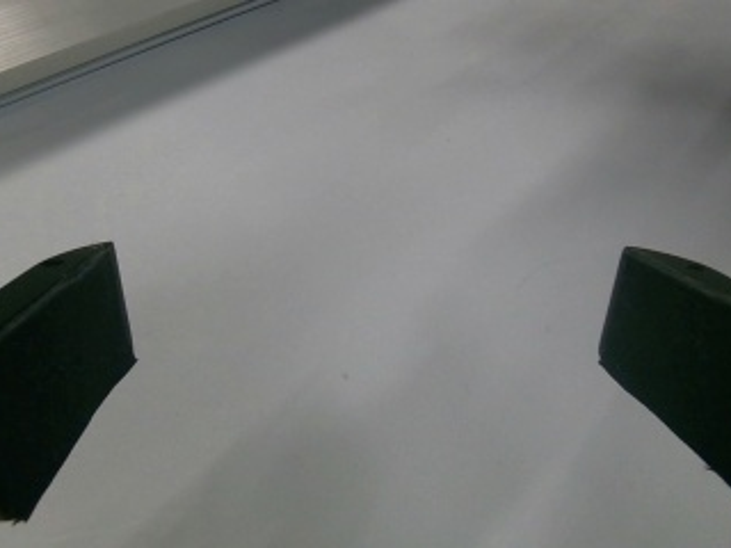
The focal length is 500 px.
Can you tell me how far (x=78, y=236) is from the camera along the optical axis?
17.2 centimetres

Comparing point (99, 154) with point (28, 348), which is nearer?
point (28, 348)

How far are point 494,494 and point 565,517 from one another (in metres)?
0.02

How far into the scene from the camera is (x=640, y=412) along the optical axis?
6.02 inches

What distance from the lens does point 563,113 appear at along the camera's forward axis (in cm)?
24.5

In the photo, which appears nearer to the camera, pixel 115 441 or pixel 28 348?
pixel 28 348

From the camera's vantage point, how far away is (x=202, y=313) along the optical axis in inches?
6.20

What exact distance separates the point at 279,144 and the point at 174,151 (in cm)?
4.4

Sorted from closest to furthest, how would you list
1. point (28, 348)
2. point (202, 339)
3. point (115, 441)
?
1. point (28, 348)
2. point (115, 441)
3. point (202, 339)

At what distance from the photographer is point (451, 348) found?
15.9cm

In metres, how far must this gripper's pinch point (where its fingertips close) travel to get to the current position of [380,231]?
0.08

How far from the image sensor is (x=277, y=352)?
0.15 m

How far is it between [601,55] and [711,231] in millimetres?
130

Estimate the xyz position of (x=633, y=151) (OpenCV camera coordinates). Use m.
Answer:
(0.121, -0.055, 0.232)

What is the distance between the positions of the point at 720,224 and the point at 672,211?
0.02m

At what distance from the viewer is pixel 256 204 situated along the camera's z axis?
189 mm

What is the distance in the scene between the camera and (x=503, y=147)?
225mm

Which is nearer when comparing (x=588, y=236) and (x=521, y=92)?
(x=588, y=236)

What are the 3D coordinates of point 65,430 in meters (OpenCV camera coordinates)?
(-0.046, 0.024, 0.072)

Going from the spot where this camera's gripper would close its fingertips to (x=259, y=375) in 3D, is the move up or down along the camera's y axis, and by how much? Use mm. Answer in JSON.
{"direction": "down", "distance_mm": 28}

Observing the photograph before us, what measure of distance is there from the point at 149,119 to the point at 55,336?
171 mm

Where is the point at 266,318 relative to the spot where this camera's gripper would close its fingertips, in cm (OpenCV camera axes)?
(-3.4, 1.2, 4.7)

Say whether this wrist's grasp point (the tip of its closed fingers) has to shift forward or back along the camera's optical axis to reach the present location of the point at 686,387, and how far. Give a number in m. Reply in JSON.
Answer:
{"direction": "back", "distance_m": 0.032}

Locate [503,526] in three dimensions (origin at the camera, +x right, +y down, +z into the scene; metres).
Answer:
(0.035, 0.065, 0.129)

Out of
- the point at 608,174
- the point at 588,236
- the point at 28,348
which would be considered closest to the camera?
the point at 28,348

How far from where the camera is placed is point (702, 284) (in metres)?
0.08
